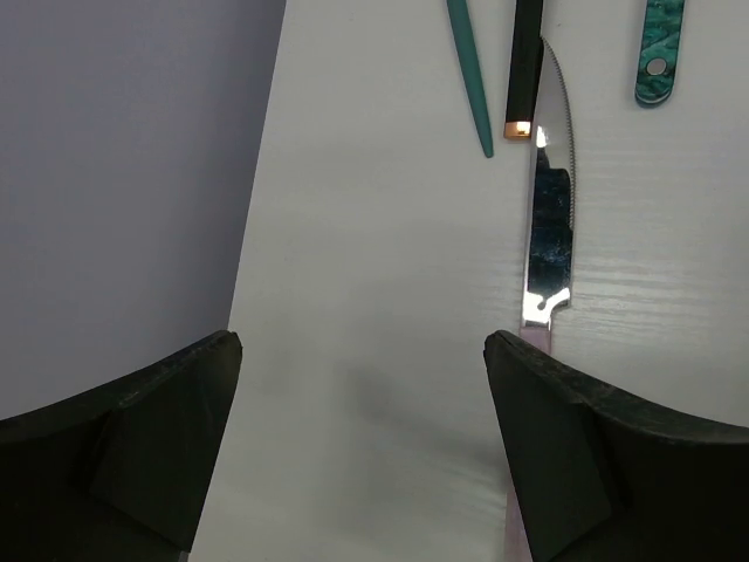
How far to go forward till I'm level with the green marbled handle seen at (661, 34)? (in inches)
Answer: About 3.6 inches along the axis.
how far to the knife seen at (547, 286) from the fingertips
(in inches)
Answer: About 3.0 inches from the knife seen at (547, 286).
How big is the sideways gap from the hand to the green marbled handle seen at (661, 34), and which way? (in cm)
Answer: About 10.9 centimeters to the right.
